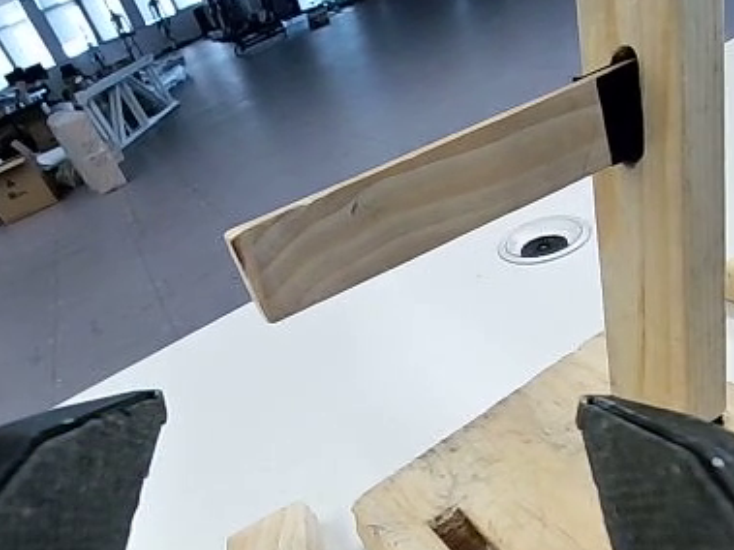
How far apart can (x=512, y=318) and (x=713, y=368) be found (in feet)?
0.518

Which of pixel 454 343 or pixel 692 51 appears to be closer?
pixel 692 51

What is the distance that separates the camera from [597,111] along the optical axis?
15.0cm

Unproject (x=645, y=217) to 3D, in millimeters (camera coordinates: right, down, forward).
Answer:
(76, -15, 163)

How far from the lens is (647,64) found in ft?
0.486

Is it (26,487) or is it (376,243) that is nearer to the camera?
(26,487)

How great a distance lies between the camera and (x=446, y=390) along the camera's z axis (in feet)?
0.964

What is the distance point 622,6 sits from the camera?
5.84 inches

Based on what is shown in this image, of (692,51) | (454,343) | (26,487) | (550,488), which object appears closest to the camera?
(26,487)

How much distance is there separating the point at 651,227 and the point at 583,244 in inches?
8.44

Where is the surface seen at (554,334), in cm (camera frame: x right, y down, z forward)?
(9.9, 3.1, 30.4)

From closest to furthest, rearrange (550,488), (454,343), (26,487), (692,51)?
(26,487) < (692,51) < (550,488) < (454,343)

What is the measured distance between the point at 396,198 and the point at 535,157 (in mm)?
36

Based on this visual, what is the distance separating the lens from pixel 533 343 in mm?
302

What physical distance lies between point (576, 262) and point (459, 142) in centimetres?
23.8

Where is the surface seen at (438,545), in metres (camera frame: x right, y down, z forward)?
(0.024, 0.092, 0.187)

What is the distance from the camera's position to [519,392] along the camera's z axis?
23.6 centimetres

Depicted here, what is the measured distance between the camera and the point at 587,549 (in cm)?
16.7

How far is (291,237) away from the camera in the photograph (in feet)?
0.470

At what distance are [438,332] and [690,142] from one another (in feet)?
0.679

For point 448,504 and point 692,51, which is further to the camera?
point 448,504

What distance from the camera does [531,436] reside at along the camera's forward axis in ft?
0.700

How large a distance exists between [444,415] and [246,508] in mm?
106
